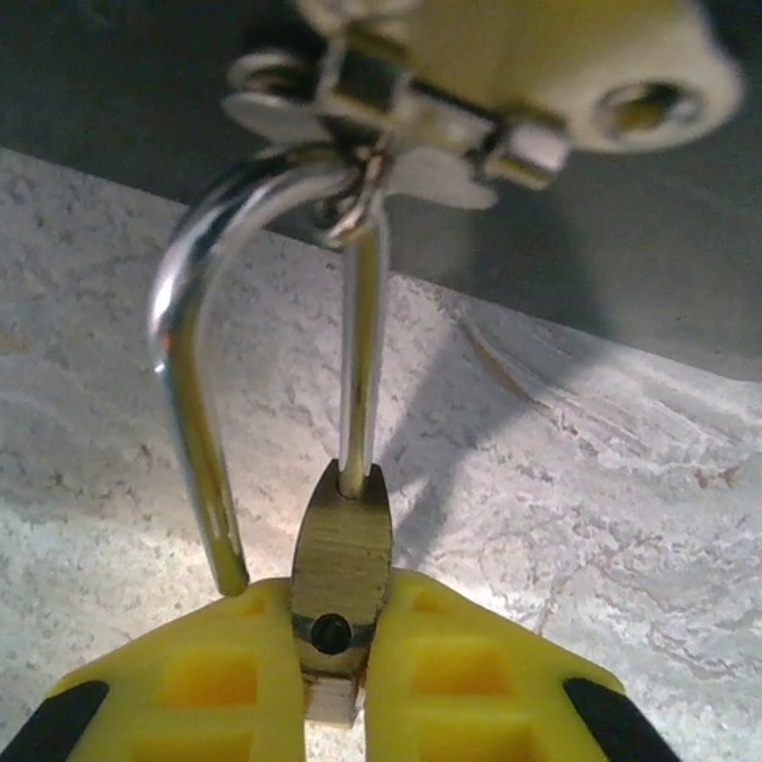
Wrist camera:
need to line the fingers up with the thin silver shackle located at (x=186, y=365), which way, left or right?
left
